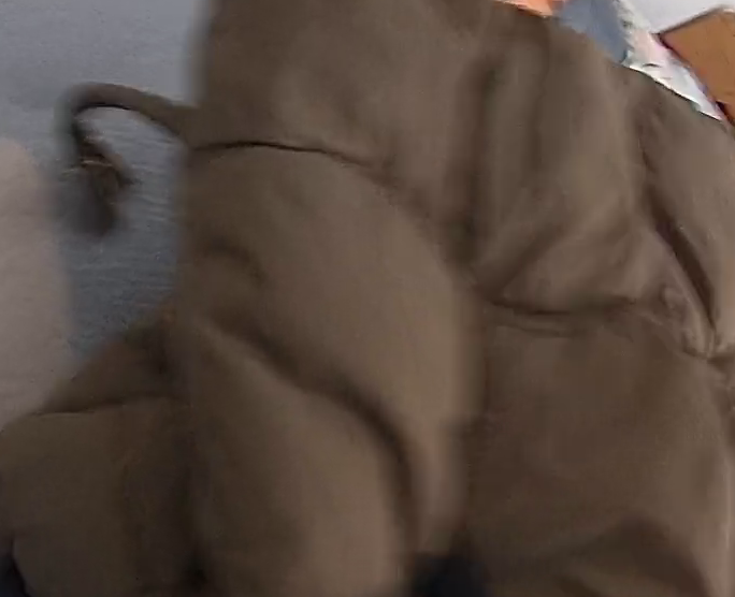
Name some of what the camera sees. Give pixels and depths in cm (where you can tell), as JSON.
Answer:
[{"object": "drawstring", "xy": [97, 156], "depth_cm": 15.0}, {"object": "brown quilted jacket", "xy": [414, 339]}]

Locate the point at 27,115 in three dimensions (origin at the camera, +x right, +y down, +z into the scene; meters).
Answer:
(-0.080, -0.047, 0.142)

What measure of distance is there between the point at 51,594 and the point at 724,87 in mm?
1477

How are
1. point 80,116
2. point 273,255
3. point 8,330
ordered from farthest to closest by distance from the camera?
point 80,116 > point 8,330 > point 273,255

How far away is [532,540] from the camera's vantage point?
11.0 centimetres

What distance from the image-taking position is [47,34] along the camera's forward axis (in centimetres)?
15.8

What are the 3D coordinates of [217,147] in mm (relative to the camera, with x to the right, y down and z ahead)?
(-20, -21, 88)

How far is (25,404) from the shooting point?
0.113 m

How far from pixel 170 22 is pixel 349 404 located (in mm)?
177

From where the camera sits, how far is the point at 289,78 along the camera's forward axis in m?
0.086

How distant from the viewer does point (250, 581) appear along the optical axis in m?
0.077

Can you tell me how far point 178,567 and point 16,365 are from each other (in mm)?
54

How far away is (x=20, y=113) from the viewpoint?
141 mm

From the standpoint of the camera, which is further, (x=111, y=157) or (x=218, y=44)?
(x=111, y=157)

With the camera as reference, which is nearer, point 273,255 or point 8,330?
point 273,255

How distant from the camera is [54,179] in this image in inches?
5.57

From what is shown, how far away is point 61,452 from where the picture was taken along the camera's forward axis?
0.099 metres
